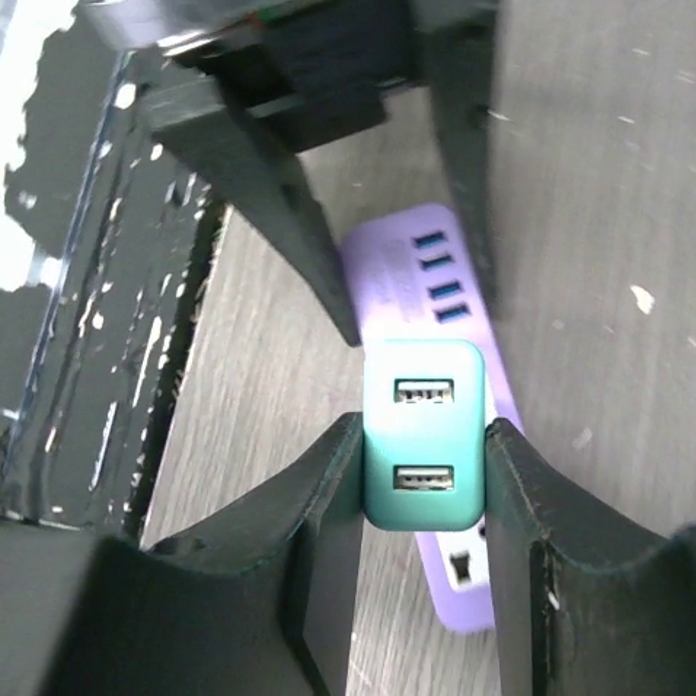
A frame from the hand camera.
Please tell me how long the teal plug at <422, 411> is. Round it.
4 centimeters
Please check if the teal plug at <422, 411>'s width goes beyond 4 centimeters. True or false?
false
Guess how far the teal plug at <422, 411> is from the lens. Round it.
13 centimeters
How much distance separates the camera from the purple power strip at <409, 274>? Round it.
24 centimeters
